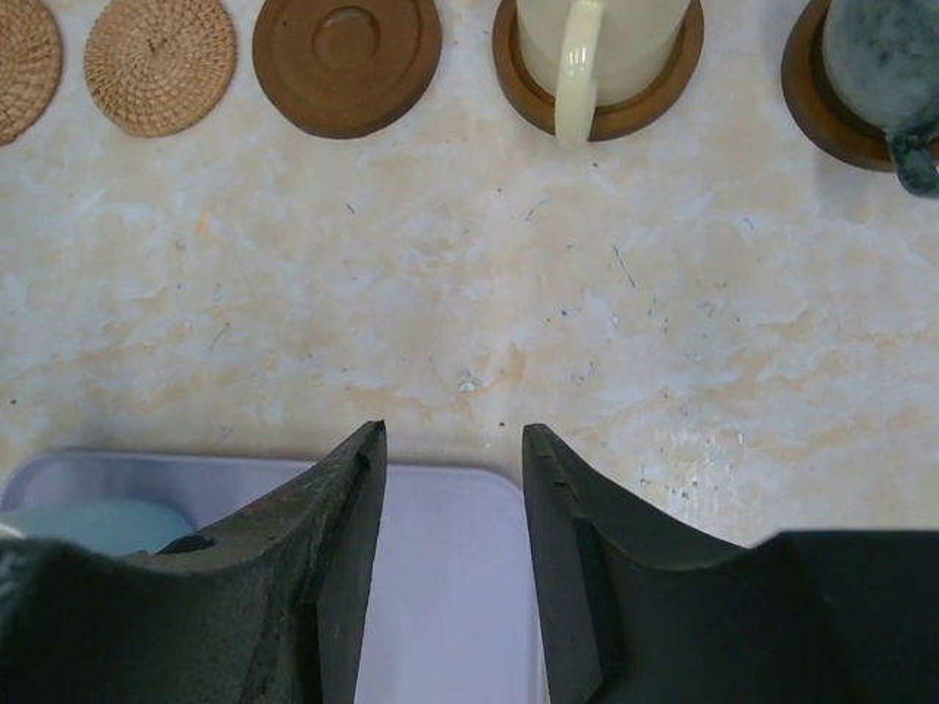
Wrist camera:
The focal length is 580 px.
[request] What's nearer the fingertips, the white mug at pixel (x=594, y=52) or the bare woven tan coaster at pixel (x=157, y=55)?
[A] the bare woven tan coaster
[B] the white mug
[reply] [B] the white mug
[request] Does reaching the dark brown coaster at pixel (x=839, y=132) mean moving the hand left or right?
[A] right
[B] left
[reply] [A] right
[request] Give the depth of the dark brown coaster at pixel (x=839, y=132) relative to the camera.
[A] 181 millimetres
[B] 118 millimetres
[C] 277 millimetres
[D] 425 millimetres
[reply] [C] 277 millimetres
